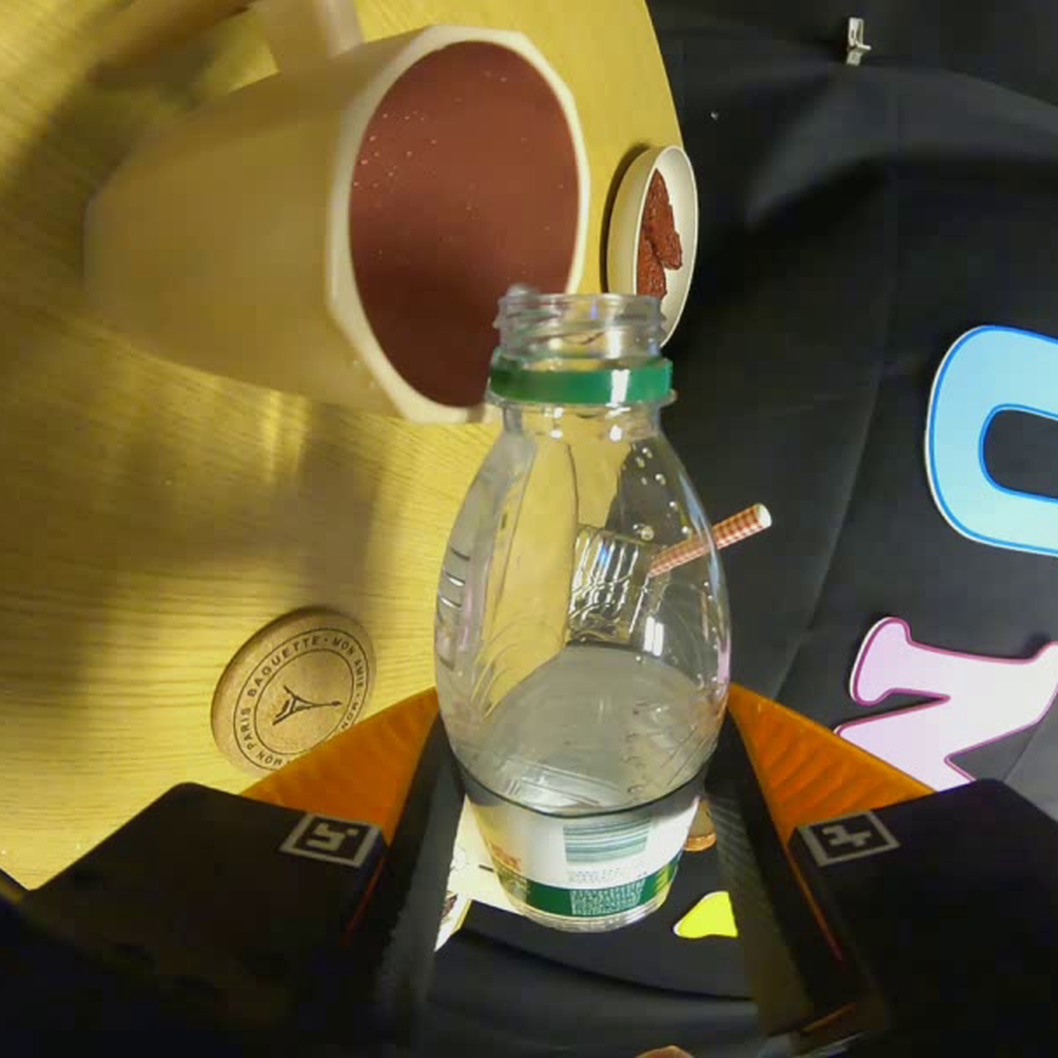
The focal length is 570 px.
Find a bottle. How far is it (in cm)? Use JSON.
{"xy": [581, 642], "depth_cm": 9.2}
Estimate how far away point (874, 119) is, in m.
0.672
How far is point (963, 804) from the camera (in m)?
0.063
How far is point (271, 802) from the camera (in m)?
0.074
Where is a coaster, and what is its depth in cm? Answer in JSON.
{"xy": [293, 685], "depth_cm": 24.2}
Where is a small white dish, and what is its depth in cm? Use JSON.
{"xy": [666, 162], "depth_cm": 50.7}
